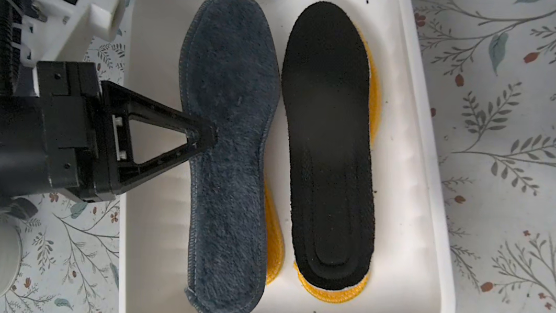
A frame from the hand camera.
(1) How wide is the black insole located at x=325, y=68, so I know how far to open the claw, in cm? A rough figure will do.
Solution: 7
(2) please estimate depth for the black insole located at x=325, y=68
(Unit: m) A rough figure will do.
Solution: 0.30
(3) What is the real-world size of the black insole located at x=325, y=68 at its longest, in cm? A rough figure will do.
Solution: 23
